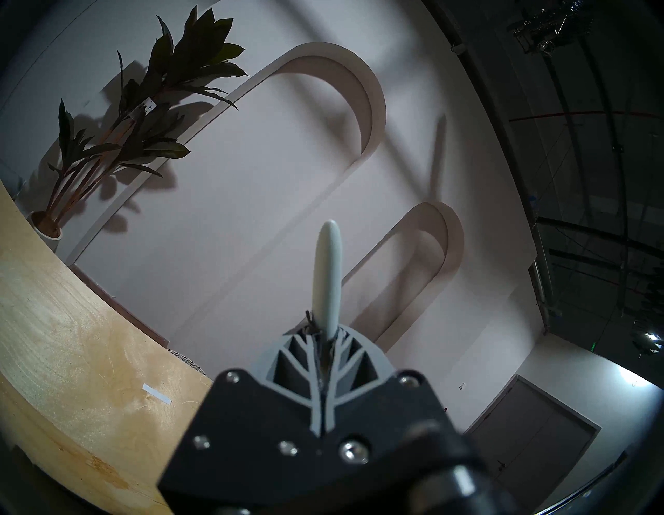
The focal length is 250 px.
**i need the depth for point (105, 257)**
136 centimetres.

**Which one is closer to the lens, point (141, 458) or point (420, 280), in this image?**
Point (141, 458).

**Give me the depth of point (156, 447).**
23 centimetres.

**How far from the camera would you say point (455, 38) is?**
165 centimetres.

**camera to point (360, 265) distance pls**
202 centimetres.

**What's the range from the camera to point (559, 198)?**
363 centimetres.

